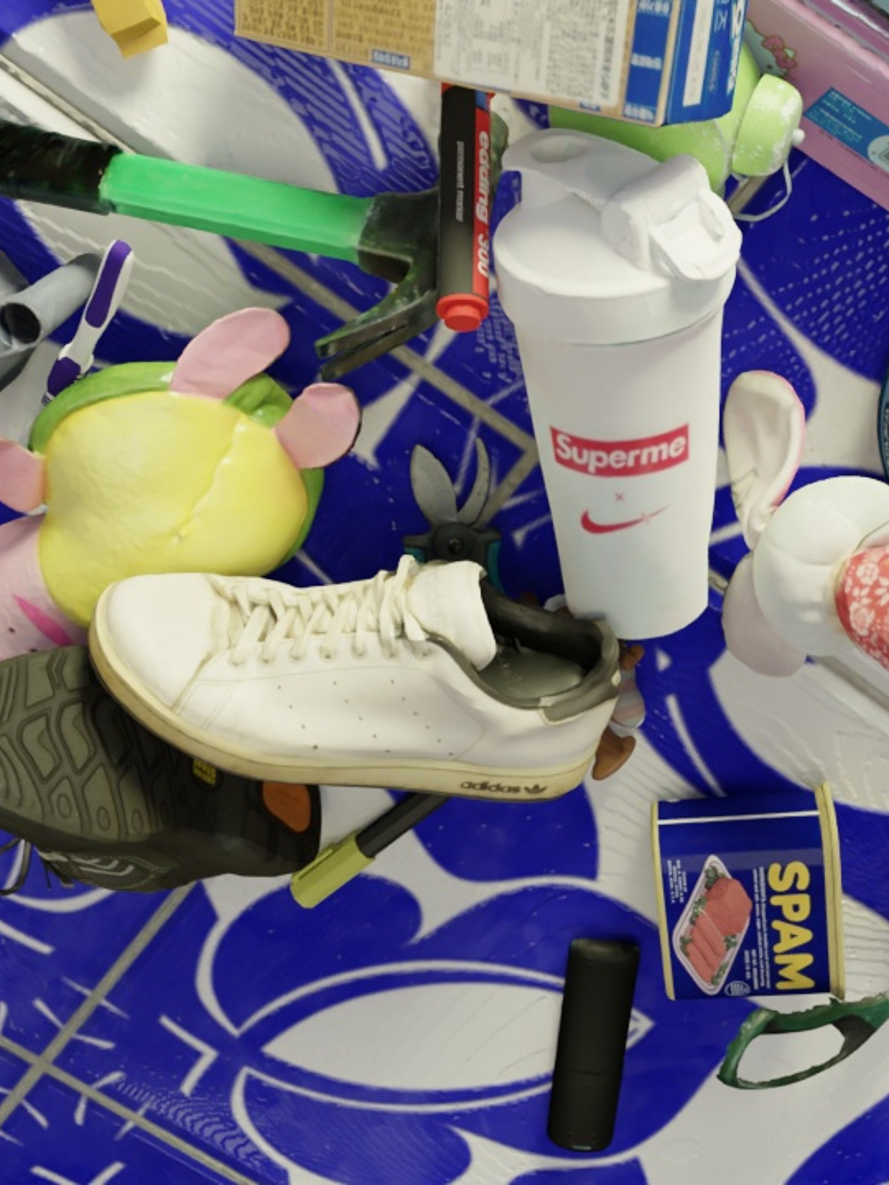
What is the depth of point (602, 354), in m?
0.592
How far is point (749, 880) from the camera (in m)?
0.766
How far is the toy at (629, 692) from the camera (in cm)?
75.3
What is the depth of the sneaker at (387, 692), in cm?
66.3
